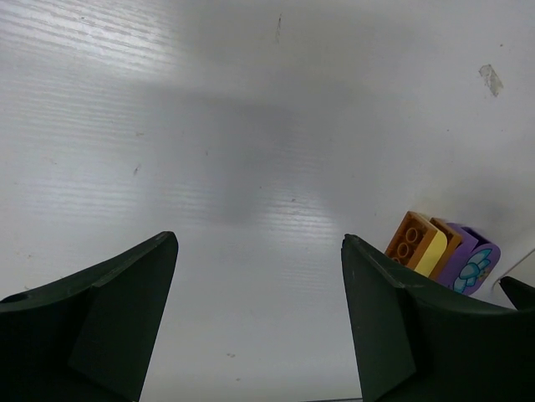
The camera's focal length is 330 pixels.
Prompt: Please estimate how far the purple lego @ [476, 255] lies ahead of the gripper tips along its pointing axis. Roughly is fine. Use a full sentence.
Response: The forward distance from the fingertips along the approach axis to the purple lego @ [476, 255] is 3 in.

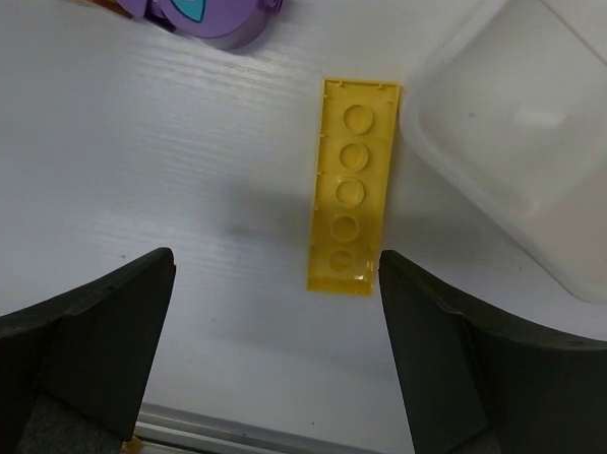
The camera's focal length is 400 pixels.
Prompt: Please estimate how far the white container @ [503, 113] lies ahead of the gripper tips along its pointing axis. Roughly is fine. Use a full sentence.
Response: The forward distance from the fingertips along the approach axis to the white container @ [503, 113] is 2 in.

